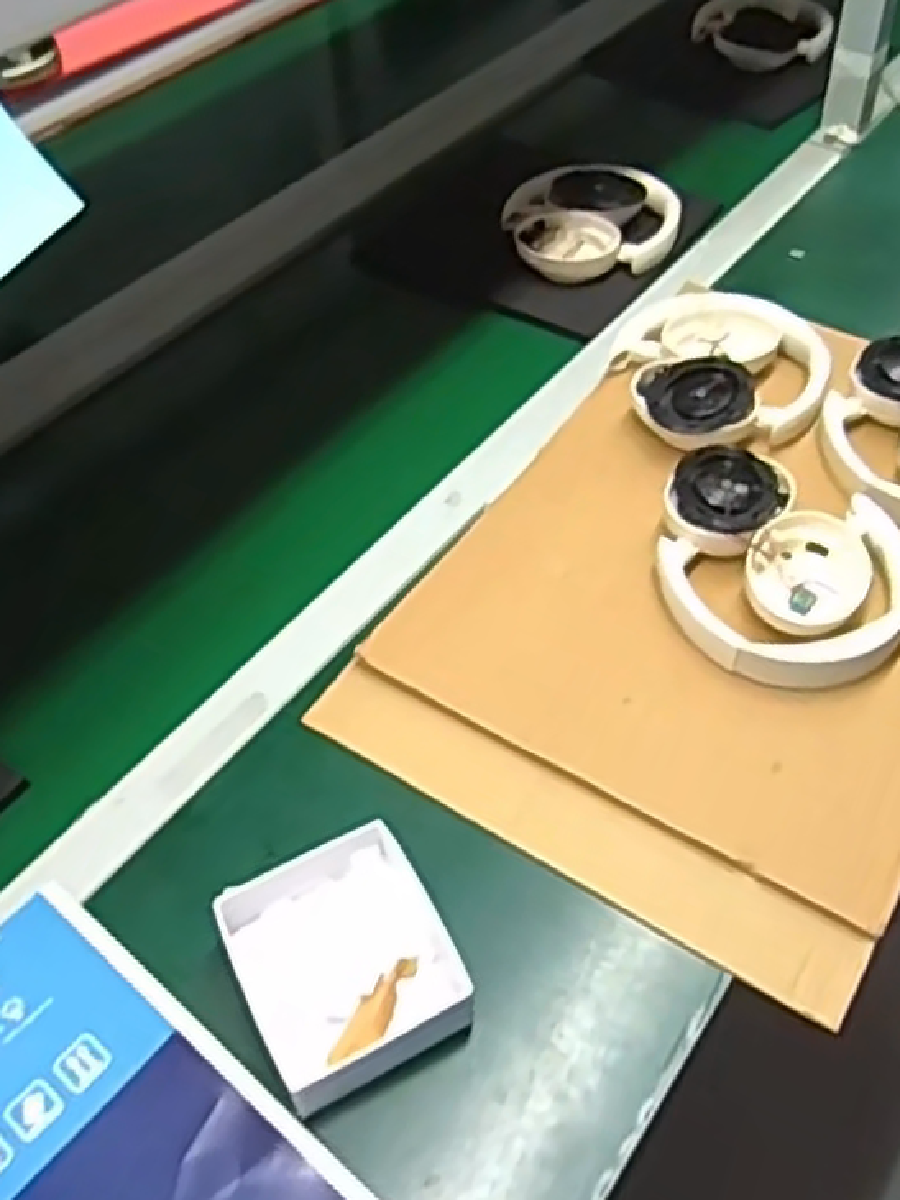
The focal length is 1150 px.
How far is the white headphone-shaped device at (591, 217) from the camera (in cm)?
106.5
